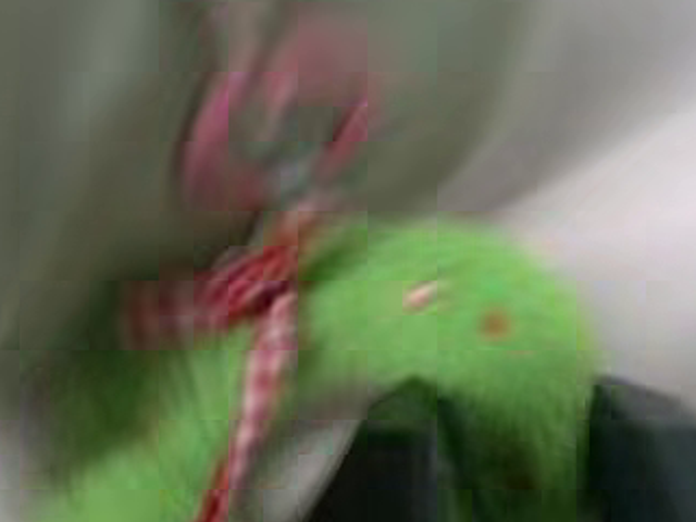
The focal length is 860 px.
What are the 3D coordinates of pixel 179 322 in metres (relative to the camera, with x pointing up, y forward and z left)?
(-0.008, 0.106, 0.020)

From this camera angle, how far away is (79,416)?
10.6cm

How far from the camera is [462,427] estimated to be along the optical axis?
92 mm

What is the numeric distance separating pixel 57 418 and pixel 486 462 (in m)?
0.05

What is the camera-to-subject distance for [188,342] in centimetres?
10.5

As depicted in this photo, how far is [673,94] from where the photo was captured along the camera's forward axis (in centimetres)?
13.7

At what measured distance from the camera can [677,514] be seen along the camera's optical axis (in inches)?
2.62

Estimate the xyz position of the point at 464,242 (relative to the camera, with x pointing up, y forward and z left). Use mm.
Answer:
(2, 104, -14)

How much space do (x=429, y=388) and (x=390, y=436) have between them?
18 millimetres

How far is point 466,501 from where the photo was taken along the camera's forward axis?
0.298 feet

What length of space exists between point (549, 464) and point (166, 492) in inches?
1.72

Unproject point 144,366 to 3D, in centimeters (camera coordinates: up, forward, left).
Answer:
(-1.3, 10.5, 2.4)

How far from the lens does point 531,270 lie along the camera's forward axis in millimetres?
100

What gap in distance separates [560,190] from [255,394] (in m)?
0.06

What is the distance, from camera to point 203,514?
97 millimetres

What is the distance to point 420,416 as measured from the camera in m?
0.08
